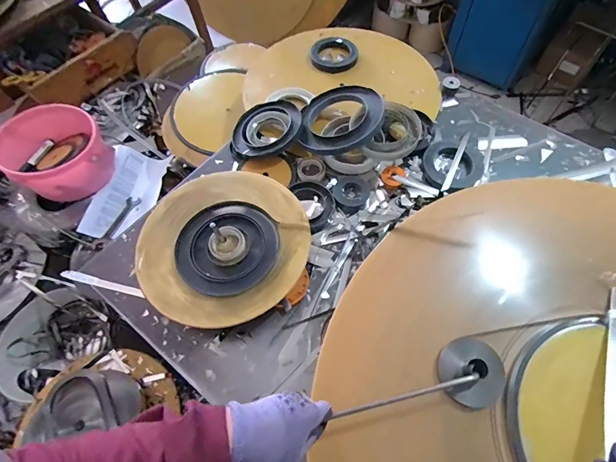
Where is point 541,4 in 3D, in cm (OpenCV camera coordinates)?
(101.3, -98.3, 145.3)

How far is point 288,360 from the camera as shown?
568mm

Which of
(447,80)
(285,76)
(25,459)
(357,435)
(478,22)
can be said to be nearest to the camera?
(25,459)

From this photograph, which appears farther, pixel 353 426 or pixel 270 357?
pixel 270 357

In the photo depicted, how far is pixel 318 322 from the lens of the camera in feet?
1.927

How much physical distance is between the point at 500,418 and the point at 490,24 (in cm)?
182.2

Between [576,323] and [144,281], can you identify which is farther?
[144,281]

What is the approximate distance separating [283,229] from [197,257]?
0.488ft

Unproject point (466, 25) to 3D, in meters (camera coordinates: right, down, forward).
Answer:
(0.794, -1.029, 1.704)

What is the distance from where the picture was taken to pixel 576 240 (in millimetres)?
565

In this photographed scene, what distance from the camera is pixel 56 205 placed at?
37.02 inches

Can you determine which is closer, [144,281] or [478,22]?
[144,281]

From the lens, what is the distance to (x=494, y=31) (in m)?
1.635

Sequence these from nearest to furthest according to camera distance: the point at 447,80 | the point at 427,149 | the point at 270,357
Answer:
the point at 270,357
the point at 427,149
the point at 447,80

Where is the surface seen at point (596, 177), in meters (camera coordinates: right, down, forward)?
(0.601, -0.112, 0.690)

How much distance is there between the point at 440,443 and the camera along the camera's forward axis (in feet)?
1.491

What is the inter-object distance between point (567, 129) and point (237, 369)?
192.8cm

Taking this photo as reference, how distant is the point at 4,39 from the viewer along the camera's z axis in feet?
3.264

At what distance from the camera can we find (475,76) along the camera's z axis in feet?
6.132

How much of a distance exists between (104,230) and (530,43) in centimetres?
190.7

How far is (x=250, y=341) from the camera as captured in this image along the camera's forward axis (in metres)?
0.585

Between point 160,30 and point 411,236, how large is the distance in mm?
1075

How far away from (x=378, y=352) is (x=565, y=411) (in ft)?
0.860
